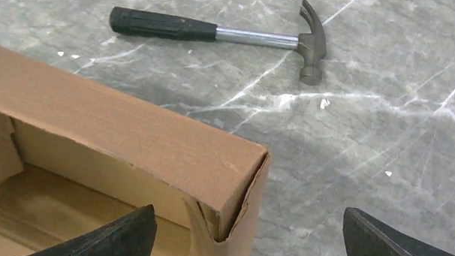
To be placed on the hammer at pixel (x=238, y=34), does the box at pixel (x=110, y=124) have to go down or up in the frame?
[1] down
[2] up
2
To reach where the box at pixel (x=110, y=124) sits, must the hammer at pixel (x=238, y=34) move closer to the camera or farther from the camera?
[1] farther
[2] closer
2
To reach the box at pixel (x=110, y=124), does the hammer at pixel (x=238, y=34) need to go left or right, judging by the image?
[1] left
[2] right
1
